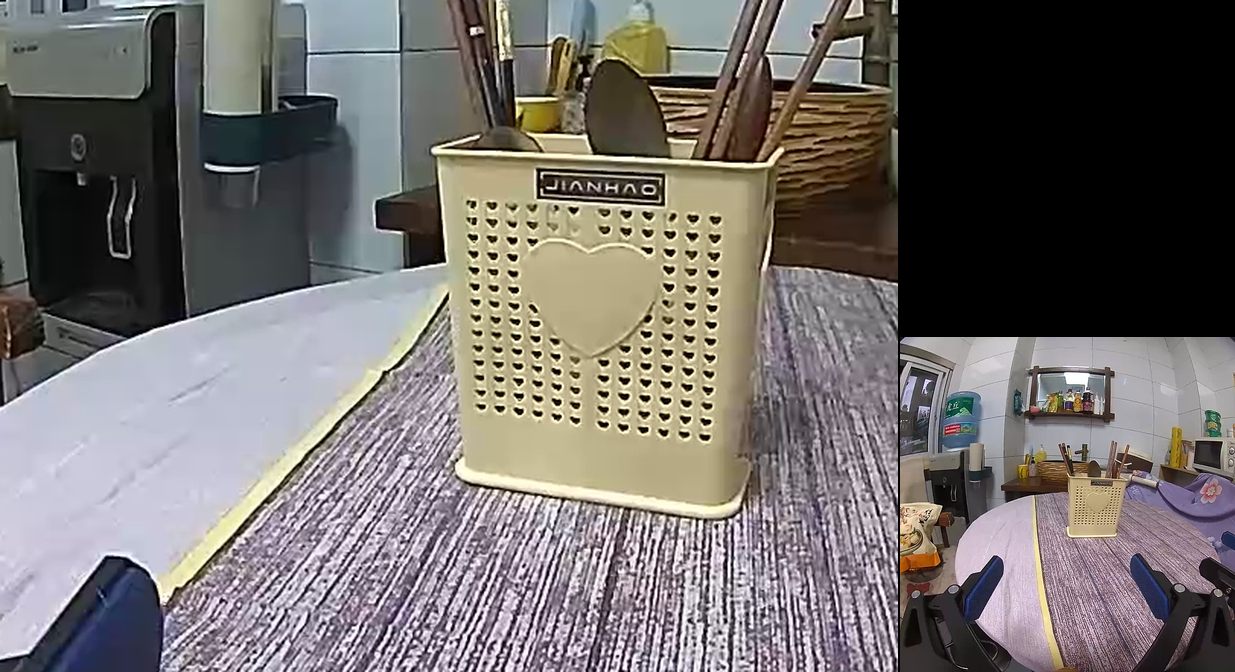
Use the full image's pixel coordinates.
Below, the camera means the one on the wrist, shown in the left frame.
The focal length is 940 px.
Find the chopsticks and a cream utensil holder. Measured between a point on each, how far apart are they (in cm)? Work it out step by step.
Chopsticks: at (757, 46), depth ≈ 40.8 cm
Cream utensil holder: at (604, 327), depth ≈ 38.7 cm
Gap in the image plane ≈ 14.6 cm
Depth gap = 40.8 - 38.7 = 2.1 cm
Total distance = sqrt(gap in the image plane^2 + depth gap^2) = sqrt(14.6^2 + 2.1^2) = 14.8 cm
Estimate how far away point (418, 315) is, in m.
0.67
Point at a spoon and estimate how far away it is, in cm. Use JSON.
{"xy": [623, 107], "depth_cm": 41.8}
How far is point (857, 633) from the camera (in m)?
0.31
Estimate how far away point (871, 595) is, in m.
0.33
